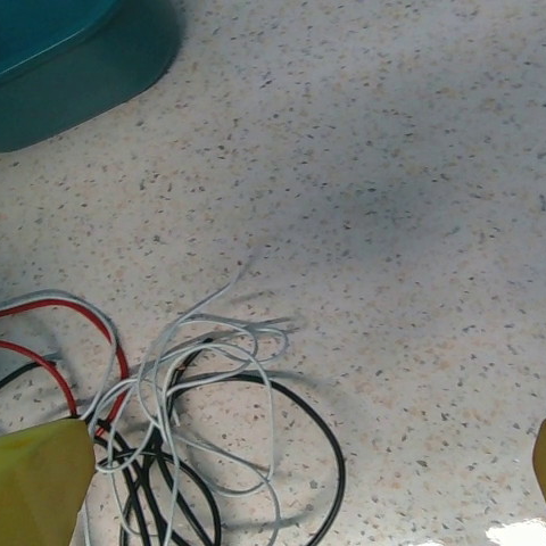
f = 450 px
Looking at the image, does the teal bin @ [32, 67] sit to the right of the end effector?

no

what's the forward distance to the teal bin from the fingertips along the gripper's axis
In cm, please.

13.9 cm

How much higher or lower than the tool line is the teal bin, as seen by the wrist camera? In cm, please.

up by 6.9 cm

